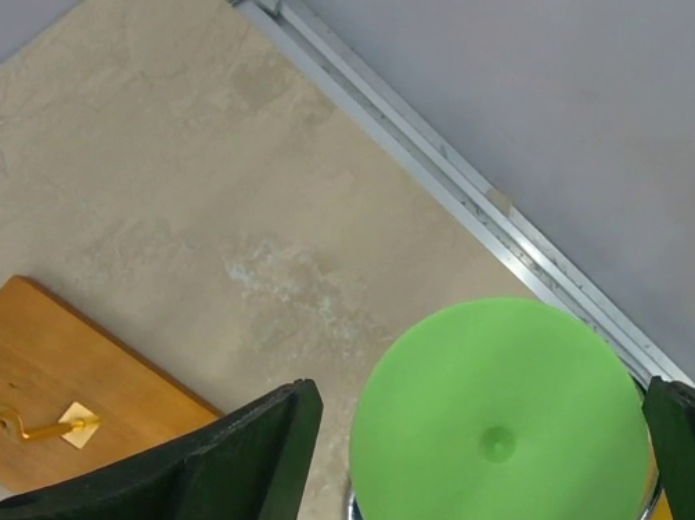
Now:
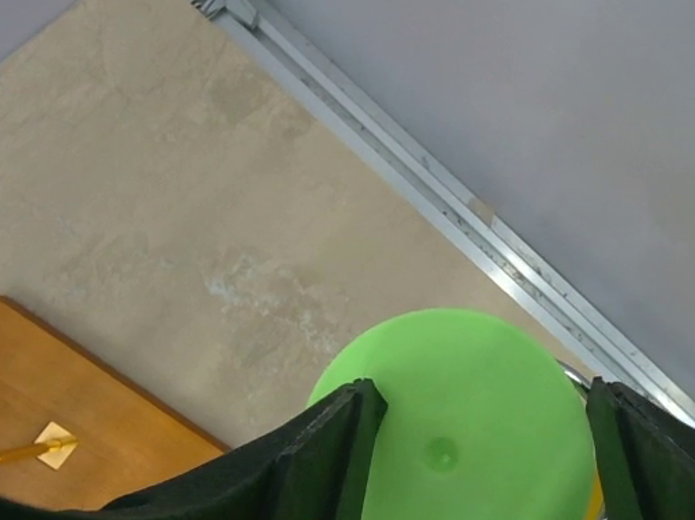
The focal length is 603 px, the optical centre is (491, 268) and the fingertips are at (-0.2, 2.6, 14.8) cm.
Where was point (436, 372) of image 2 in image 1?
[489, 362]
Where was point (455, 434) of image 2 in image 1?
[510, 423]
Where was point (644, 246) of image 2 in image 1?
[663, 239]
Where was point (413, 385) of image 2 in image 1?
[465, 374]
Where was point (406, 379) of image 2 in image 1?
[458, 368]
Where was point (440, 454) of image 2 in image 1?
[493, 443]
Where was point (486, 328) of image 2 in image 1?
[540, 320]
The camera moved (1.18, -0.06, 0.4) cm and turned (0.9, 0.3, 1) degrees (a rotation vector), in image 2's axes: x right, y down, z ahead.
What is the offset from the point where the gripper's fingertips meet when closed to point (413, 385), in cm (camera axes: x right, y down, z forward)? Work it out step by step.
Match in image 1: (465, 374)
Lens distortion: small
Without the rotation = (465, 374) rotated by (-0.9, -0.3, -1) degrees = (464, 384)
Shift in x = 464 - 413 = 51 px
Pixels from centre = 464 - 491 = -27 px
Depth = (focal length · move right - pixels from centre · move ahead) / shift = (603 · 1.18 - (-27) · 0.4) / 51 = (711.54 - (-10.8)) / 51 = 722.34 / 51 = 14.2 cm
Right of the camera = (x - centre x) · depth / focal length = (413 - 491) · 14.2 / 603 = -1.8 cm
Down from the camera = (y - centre y) · depth / focal length = (385 - 268) · 14.2 / 603 = 2.8 cm
From the fingertips = (right, down, depth) - fingertips = (-1.8, 2.8, 14.2) - (-0.2, 2.6, 14.8) = (-1.6, 0.2, -0.6) cm
Between the fingers? yes
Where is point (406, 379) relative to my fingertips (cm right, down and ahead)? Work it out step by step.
Match in image 1: (458, 368)
Lens distortion: small
Without the rotation = (458, 368) rotated by (-0.9, -0.3, -1) degrees = (457, 378)
Shift in x = 457 - 406 = 51 px
Pixels from centre = 457 - 491 = -34 px
Depth = (focal length · move right - pixels from centre · move ahead) / shift = (603 · 1.18 - (-34) · 0.4) / 51 = (711.54 - (-13.6)) / 51 = 725.14 / 51 = 14.2 cm
Right of the camera = (x - centre x) · depth / focal length = (406 - 491) · 14.2 / 603 = -2.0 cm
Down from the camera = (y - centre y) · depth / focal length = (379 - 268) · 14.2 / 603 = 2.6 cm
From the fingertips = (right, down, depth) - fingertips = (-2.0, 2.6, 14.2) - (-0.2, 2.6, 14.8) = (-1.8, 0.0, -0.6) cm
Between the fingers? yes
